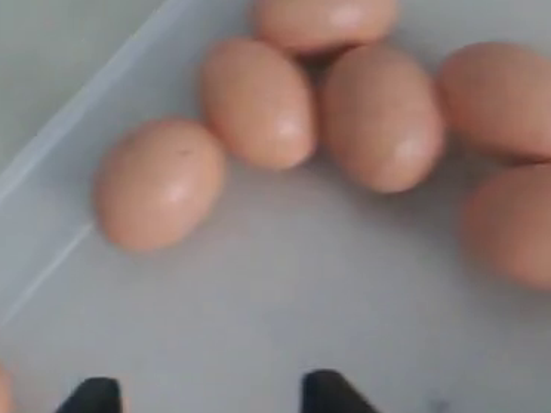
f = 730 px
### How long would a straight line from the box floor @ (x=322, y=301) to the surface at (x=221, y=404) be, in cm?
5.4 centimetres.

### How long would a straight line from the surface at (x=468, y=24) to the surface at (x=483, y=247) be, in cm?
11.9 centimetres.

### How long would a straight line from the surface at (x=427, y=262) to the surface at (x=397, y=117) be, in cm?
5.9 centimetres.

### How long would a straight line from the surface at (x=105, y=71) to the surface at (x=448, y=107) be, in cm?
15.4 centimetres.

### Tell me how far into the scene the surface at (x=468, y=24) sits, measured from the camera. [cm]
32.3 centimetres.

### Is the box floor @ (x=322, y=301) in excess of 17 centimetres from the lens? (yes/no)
Yes.

